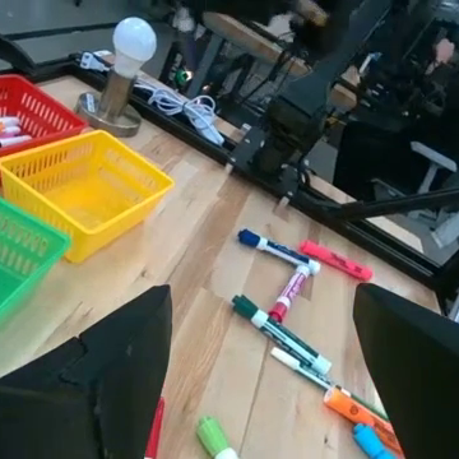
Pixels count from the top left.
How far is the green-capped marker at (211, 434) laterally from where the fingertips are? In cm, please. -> 2.5 centimetres left.
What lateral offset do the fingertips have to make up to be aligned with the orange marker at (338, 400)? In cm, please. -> 9.4 centimetres right.
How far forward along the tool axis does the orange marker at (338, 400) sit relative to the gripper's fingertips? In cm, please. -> 22.3 centimetres.
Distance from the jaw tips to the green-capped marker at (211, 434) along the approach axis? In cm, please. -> 14.2 centimetres.
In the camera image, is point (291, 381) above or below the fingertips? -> Below.
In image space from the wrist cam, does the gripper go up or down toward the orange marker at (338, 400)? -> Down.
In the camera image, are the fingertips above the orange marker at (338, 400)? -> Yes.
